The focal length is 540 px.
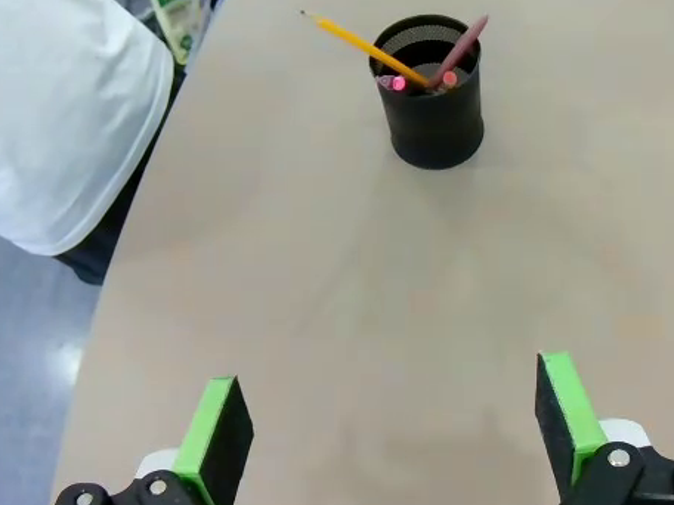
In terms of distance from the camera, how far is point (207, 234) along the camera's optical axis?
0.48 metres

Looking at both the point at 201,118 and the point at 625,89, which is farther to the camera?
the point at 201,118

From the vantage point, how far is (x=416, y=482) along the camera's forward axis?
35.7 centimetres

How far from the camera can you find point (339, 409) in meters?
0.39

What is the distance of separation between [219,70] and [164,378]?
0.33 metres

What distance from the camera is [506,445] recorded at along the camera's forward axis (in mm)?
350

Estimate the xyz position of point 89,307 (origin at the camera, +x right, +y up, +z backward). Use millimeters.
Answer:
(-828, -188, -1661)

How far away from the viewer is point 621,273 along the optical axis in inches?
14.57

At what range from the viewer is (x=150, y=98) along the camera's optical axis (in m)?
0.68

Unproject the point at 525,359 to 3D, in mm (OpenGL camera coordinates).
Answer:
(136, -79, -368)

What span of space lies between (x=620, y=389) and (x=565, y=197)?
160mm

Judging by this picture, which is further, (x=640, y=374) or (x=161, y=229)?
(x=161, y=229)

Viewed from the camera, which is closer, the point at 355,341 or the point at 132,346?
the point at 355,341

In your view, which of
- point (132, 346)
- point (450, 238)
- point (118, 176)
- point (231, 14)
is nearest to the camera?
point (450, 238)

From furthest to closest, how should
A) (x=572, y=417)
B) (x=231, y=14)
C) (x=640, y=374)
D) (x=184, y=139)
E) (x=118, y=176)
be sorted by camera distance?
1. (x=118, y=176)
2. (x=231, y=14)
3. (x=184, y=139)
4. (x=640, y=374)
5. (x=572, y=417)

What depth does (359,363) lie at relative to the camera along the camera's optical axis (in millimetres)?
400

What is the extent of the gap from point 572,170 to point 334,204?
0.20 m

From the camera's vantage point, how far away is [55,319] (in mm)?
1684

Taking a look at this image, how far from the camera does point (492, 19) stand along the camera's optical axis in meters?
0.49

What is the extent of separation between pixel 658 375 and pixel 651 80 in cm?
27.4

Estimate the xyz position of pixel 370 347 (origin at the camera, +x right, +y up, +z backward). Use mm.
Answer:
(25, -72, -402)

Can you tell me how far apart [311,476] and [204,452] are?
28.9 cm

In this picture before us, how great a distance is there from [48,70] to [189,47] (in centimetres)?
133.0
